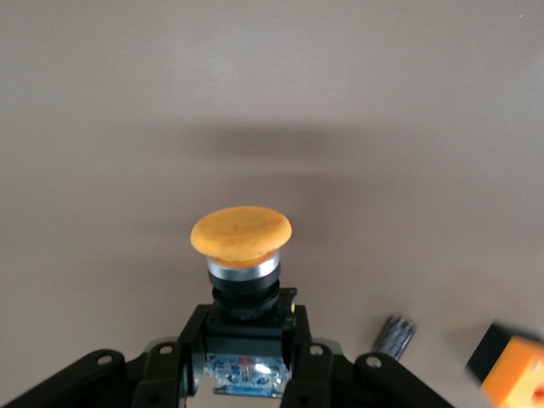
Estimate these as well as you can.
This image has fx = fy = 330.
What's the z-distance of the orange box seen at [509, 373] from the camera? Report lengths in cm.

36.4 cm

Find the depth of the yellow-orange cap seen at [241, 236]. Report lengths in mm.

123 mm

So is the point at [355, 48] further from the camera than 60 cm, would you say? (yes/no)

No

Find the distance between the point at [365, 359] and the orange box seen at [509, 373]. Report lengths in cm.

37.0 cm

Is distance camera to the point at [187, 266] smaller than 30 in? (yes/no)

Yes

